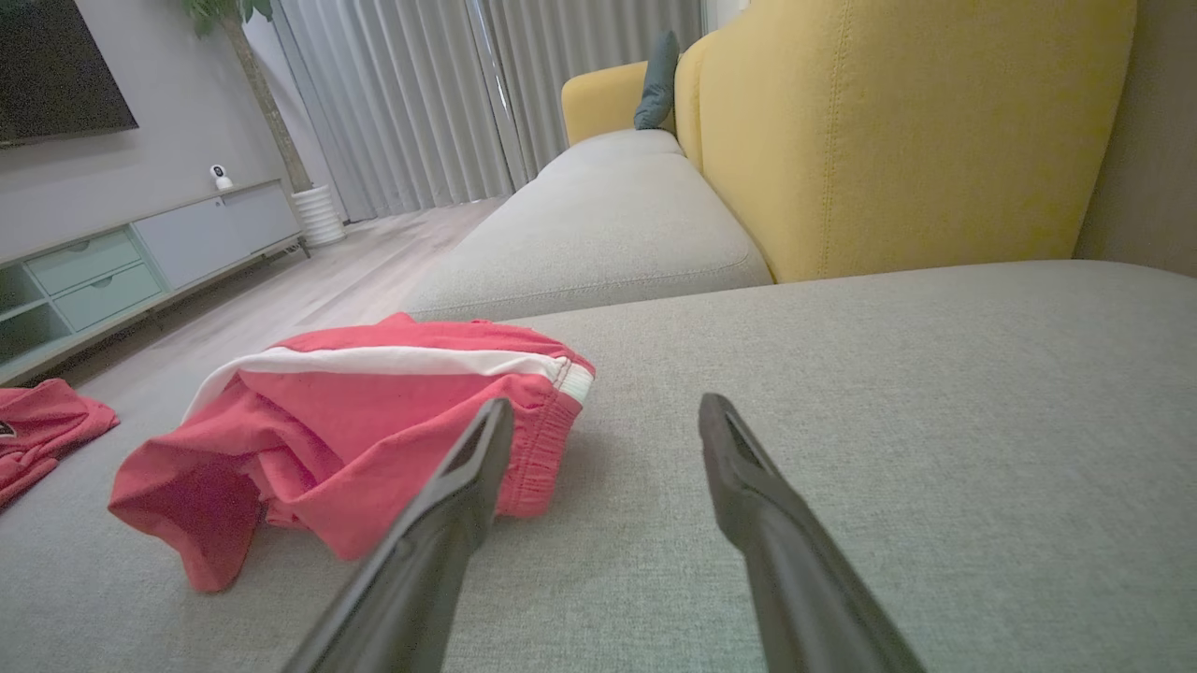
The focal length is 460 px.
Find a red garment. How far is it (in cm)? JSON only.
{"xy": [374, 422], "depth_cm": 20.3}
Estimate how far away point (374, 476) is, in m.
0.18
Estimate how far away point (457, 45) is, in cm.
317.8
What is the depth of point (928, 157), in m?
0.45
